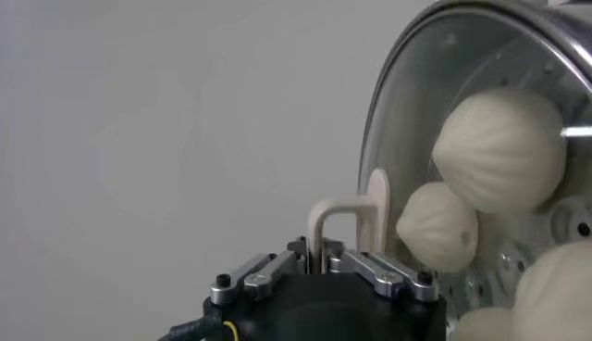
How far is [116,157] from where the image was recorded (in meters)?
0.52

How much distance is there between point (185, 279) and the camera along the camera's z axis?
1.828 ft

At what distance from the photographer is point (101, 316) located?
0.56 metres

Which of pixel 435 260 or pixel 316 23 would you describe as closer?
pixel 435 260

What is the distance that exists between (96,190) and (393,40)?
57.5 cm

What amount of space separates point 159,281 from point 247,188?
23.9 centimetres

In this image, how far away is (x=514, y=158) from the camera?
0.16 meters

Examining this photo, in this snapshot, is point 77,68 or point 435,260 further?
point 77,68

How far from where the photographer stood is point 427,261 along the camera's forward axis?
250 millimetres

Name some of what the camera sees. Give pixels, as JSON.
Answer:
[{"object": "cream-white oblong handle", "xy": [347, 204]}]

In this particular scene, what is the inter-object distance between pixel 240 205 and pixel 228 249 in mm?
86

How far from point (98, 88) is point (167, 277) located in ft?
1.15

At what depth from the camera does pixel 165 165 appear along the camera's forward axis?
1.731 feet

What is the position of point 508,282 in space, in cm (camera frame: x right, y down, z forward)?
(14.1, 7.3, 20.3)

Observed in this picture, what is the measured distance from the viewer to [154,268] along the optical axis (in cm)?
55.3

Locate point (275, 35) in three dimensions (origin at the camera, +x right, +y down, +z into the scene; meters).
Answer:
(-0.040, -0.229, 0.505)

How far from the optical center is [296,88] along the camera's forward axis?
51.8 centimetres

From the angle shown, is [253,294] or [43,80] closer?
[253,294]
